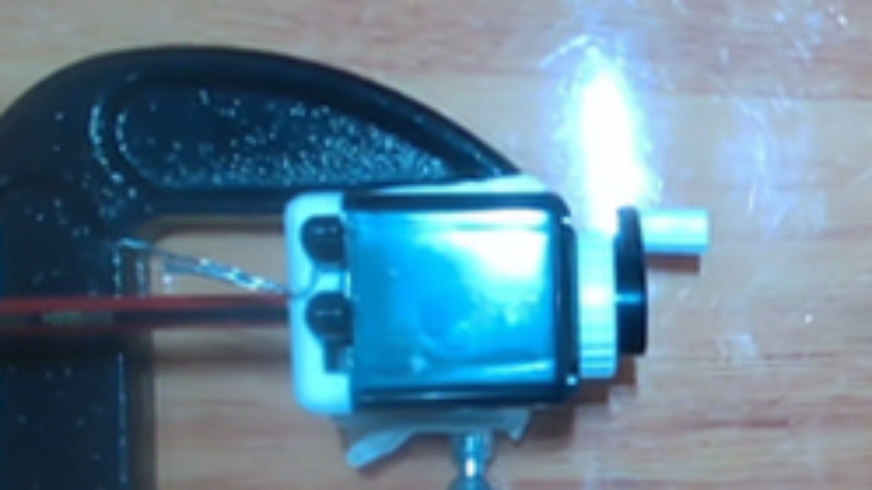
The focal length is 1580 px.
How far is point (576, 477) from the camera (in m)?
0.41
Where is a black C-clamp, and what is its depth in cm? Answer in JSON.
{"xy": [173, 134], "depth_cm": 38.6}
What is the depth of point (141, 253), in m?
0.39
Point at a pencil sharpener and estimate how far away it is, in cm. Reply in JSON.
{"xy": [467, 302], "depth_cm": 32.5}
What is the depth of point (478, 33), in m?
0.40
